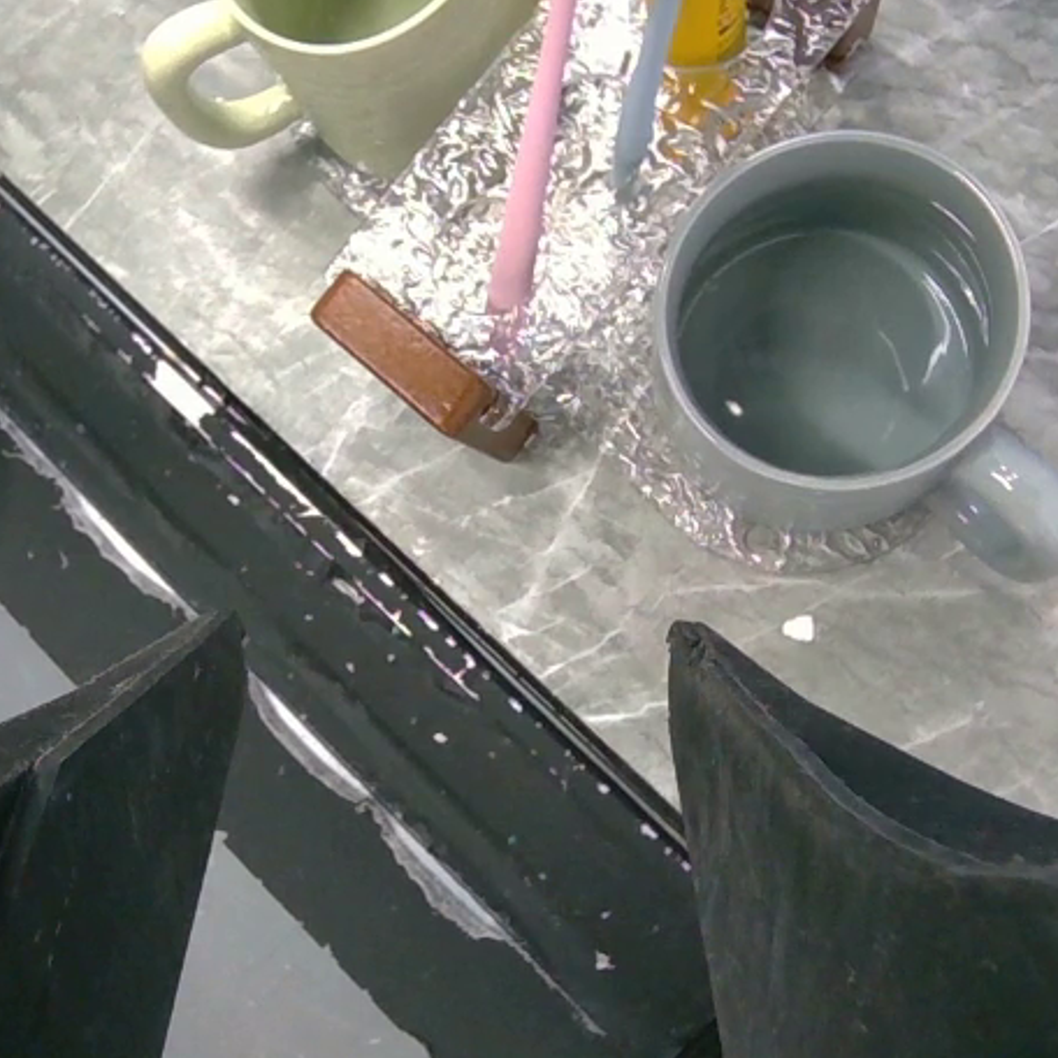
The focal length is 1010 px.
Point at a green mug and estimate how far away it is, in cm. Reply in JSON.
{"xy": [383, 68], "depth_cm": 29.2}
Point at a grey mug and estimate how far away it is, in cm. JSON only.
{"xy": [841, 277], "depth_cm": 31.9}
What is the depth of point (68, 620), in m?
0.39
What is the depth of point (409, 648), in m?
0.36
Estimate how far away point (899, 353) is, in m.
0.32
